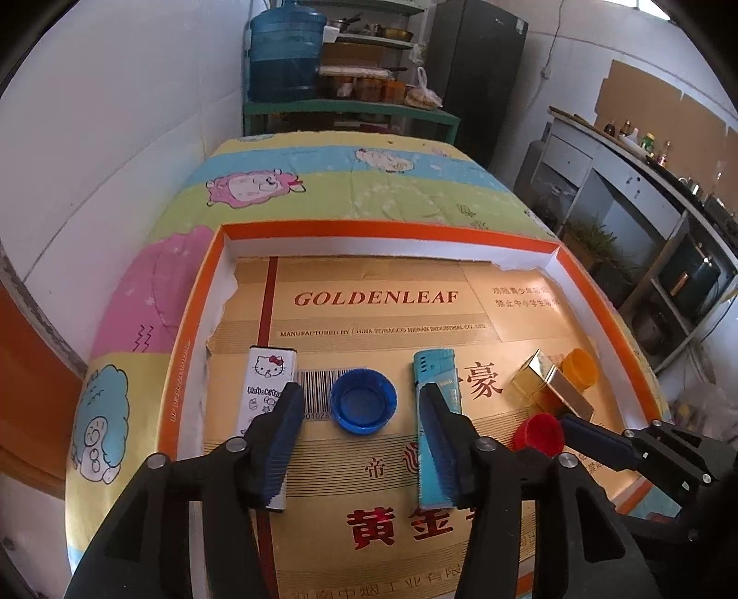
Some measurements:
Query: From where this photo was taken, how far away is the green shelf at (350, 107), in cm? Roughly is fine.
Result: About 80 cm
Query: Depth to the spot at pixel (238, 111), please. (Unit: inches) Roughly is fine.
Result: About 25 in
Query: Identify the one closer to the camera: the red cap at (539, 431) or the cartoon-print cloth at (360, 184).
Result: The red cap
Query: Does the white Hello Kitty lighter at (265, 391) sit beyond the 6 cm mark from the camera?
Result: Yes
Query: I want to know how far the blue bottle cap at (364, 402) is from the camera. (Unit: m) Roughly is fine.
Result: About 0.13 m
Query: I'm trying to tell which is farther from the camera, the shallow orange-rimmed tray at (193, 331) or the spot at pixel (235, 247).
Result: The spot at pixel (235, 247)
